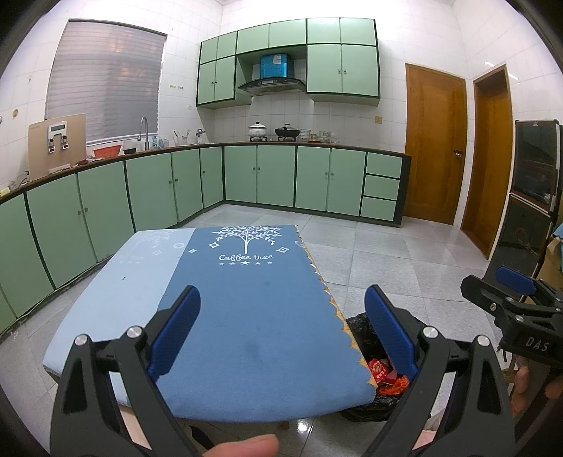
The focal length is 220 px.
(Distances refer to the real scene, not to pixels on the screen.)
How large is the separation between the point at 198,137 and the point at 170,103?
27.10 inches

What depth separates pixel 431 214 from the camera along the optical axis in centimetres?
237.5

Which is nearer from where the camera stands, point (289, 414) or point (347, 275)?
point (289, 414)

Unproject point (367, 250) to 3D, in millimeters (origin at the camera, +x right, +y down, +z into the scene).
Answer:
(677, 160, 1643)

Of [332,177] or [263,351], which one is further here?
[332,177]

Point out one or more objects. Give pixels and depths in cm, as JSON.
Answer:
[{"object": "tabletop", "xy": [105, 306], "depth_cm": 30.4}]

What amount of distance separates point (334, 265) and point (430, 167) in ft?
6.443

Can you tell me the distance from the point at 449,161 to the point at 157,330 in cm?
308.5

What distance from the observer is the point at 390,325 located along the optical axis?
0.079 m

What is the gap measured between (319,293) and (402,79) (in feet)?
9.361

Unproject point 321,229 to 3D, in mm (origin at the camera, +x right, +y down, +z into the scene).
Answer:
(355, -14, 2013)

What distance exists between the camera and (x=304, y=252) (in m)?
0.557

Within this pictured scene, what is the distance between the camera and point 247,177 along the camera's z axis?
2499 millimetres

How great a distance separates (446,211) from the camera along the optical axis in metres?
2.285

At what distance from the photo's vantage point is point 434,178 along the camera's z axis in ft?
7.250

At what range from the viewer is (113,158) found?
115.9cm

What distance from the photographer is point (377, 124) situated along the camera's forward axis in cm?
223.3
